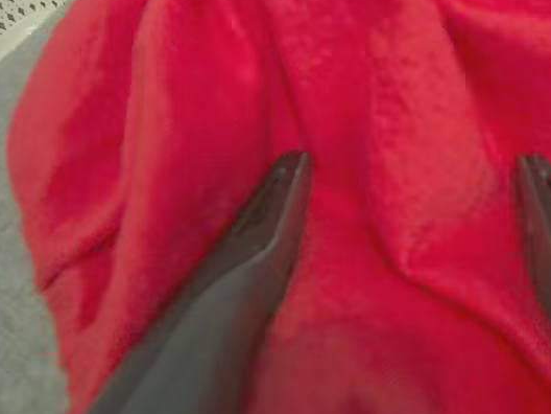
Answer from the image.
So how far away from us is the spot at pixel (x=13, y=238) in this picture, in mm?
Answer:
around 122 mm
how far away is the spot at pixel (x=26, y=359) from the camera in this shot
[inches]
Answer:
around 4.4 in
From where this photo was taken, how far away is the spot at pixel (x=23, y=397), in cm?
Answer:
around 10.9 cm
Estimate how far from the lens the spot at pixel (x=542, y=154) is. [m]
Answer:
around 0.095 m
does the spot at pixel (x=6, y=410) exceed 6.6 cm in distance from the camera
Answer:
yes
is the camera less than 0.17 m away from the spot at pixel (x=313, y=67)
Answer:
yes
